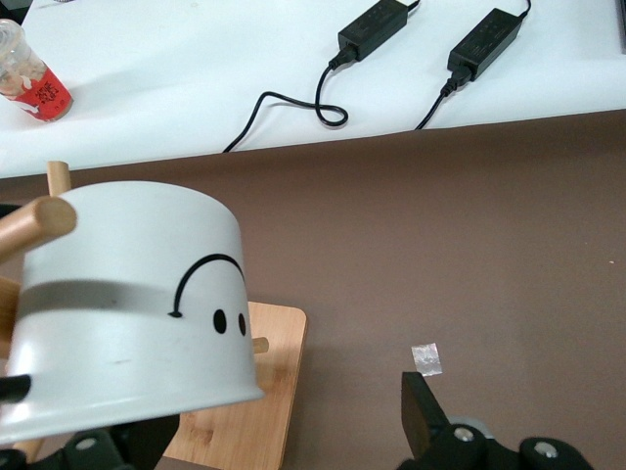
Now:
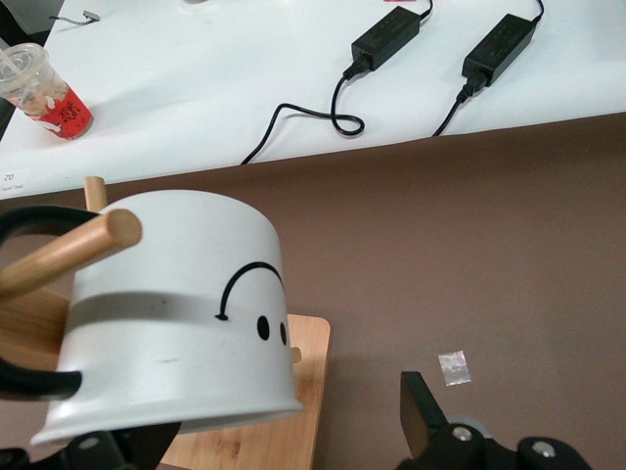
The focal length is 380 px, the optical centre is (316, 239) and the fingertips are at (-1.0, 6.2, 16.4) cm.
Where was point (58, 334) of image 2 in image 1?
[9, 321]
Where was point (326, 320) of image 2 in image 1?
[302, 311]
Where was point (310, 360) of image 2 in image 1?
[285, 350]
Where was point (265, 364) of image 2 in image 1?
[222, 357]
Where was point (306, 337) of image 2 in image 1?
[282, 327]
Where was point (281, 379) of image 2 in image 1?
[240, 371]
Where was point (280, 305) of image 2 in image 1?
[239, 297]
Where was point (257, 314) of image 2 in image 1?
[214, 308]
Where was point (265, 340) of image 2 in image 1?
[222, 333]
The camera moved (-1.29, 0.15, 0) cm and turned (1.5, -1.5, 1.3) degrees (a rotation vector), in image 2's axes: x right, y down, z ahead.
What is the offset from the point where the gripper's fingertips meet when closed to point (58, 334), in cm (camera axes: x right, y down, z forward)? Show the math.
Same point in image 1: (9, 321)
Lens distortion: small
Corrected for the turn = (9, 321) rotated by (-1.5, 1.5, -1.3) degrees = (25, 336)
Parallax in x = 25 - 58 = -33 px
Pixels from centre = 25 - 316 = -291 px
Depth = (focal length * move right - pixels from centre * move ahead) / parallax = (380 * (-1.29) - (-291) * 0) / (-33) = (-490.2 - 0) / (-33) = -490.2 / (-33) = 14.9 cm
Right of the camera: about -10.3 cm
Down from the camera: about 3.7 cm
Offset = (right, down, depth) - fingertips = (-10.3, 3.7, 14.9) - (-1.0, 6.2, 16.4) = (-9.3, -2.5, -1.5) cm
Would the fingertips close on that exact spot? no
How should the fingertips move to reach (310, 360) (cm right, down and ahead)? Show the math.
Same point in image 1: (285, 350)
Lens distortion: small
Corrected for the turn = (285, 350) rotated by (-1.5, 1.5, -1.3) degrees = (297, 361)
Parallax in x = 297 - 310 = -13 px
Pixels from centre = 297 - 316 = -19 px
Depth = (focal length * move right - pixels from centre * move ahead) / parallax = (380 * (-1.29) - (-19) * 0) / (-13) = (-490.2 - 0) / (-13) = -490.2 / (-13) = 37.7 cm
Right of the camera = (x - centre x) * depth / focal length = (310 - 316) * 37.7 / 380 = -0.6 cm
Down from the camera = (y - centre y) * depth / focal length = (360 - 239) * 37.7 / 380 = 12.0 cm
Offset = (right, down, depth) - fingertips = (-0.6, 12.0, 37.7) - (-1.0, 6.2, 16.4) = (0.4, 5.8, 21.3) cm
Would the fingertips close on that exact spot? no
